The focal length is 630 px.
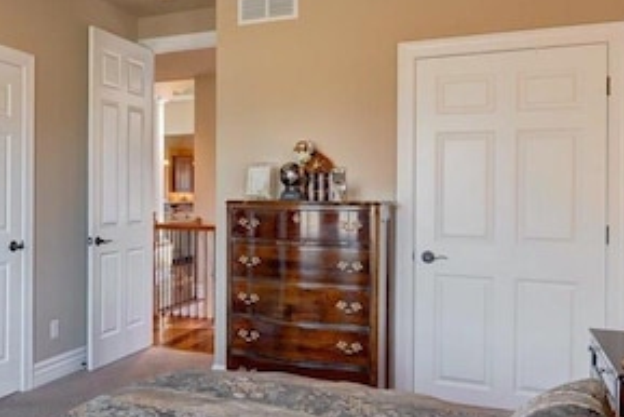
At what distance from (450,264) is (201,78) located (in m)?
5.12

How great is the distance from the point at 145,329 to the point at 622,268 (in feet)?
10.9

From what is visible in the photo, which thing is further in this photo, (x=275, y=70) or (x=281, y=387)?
(x=275, y=70)

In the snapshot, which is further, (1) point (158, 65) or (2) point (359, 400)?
(1) point (158, 65)

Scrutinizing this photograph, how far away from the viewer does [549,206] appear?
376cm

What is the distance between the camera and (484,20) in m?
3.82

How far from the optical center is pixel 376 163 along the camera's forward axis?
4.00m

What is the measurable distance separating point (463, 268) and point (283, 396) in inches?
83.3

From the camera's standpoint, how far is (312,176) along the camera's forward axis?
12.8 ft

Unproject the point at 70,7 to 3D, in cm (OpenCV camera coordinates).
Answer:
(-173, -144, 421)

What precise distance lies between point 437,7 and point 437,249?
1422mm

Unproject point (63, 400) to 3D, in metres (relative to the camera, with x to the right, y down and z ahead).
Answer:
(-1.53, 1.18, 3.64)

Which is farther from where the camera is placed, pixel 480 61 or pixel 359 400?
pixel 480 61

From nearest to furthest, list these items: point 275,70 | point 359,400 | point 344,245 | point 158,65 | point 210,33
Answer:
point 359,400, point 344,245, point 275,70, point 210,33, point 158,65

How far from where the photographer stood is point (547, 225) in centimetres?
377

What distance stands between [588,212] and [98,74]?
318 centimetres

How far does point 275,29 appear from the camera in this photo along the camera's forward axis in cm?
415

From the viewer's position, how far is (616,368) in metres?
2.28

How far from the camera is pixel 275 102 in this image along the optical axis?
4153mm

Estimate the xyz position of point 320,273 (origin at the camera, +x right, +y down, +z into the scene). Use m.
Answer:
(0.02, 0.35, 3.46)

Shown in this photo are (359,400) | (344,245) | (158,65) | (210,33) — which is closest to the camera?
(359,400)

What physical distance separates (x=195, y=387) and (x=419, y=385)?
217 centimetres

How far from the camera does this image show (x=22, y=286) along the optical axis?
376 centimetres
